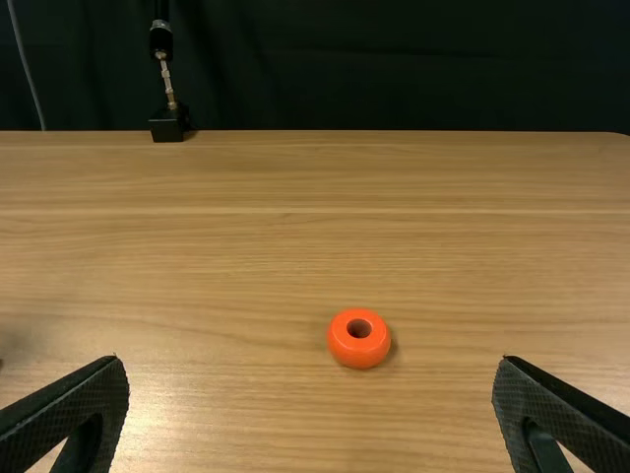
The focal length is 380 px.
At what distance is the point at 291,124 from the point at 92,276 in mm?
479

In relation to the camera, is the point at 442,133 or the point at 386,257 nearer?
the point at 386,257

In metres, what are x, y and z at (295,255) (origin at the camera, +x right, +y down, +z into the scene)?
(-0.012, 0.016, 0.355)

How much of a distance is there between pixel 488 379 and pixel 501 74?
0.559 metres

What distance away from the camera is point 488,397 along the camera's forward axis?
0.241 m

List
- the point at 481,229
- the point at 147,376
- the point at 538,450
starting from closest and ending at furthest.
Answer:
the point at 538,450, the point at 147,376, the point at 481,229

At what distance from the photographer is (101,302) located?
0.311m

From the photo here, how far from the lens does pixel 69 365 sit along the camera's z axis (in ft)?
0.864

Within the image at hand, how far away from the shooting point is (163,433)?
22.5 cm

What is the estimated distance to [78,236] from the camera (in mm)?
384

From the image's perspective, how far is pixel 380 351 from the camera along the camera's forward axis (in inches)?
9.83

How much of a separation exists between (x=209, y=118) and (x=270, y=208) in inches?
15.33

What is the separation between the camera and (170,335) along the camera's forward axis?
283mm

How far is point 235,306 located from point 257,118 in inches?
19.56

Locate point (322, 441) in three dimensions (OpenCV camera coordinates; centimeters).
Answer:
(0.8, 11.8, 22.0)

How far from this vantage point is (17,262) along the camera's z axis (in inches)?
13.88

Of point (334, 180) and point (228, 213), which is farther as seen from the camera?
point (334, 180)

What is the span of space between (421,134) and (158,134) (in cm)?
39.6

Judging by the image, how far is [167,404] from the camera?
23.9 centimetres

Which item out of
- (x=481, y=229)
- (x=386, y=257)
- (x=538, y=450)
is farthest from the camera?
(x=481, y=229)

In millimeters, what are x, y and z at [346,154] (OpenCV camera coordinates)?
(53, -116, 529)

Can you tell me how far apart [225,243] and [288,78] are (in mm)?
414

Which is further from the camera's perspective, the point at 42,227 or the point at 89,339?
the point at 42,227
